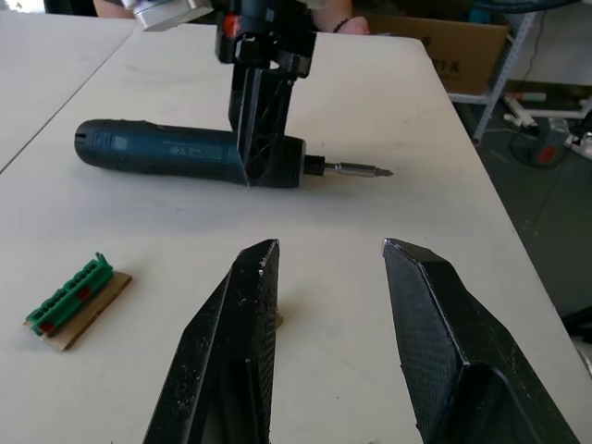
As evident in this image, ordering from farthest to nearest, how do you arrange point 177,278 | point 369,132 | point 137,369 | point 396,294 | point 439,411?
point 369,132
point 177,278
point 137,369
point 396,294
point 439,411

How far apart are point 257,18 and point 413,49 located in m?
0.392

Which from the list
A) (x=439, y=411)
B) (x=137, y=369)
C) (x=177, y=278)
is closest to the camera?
(x=439, y=411)

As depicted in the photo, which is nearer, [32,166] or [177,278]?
[177,278]

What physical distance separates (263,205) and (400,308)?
0.191m

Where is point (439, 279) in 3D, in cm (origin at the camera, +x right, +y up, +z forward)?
(2.9, -1.2, 7.3)

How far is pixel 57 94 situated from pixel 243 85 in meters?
0.257

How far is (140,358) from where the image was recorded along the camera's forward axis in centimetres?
18.6

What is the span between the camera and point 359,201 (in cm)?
27.6

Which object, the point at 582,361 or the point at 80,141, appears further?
the point at 80,141

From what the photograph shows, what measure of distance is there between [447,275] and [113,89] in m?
0.415

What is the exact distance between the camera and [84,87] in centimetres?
38.7

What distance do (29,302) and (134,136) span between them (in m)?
0.127

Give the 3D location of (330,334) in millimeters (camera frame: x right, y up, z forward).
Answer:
(19, -63, 201)

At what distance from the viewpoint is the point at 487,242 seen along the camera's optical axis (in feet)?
0.839

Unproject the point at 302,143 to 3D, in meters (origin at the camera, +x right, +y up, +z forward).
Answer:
(0.005, 0.056, 0.264)

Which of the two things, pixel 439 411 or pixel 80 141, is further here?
pixel 80 141

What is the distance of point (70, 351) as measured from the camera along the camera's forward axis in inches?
7.36

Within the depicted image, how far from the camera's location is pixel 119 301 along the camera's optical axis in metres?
0.208

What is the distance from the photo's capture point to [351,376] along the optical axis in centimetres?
18.5

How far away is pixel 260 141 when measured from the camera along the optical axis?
0.733 feet

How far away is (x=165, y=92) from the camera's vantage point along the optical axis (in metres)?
0.385
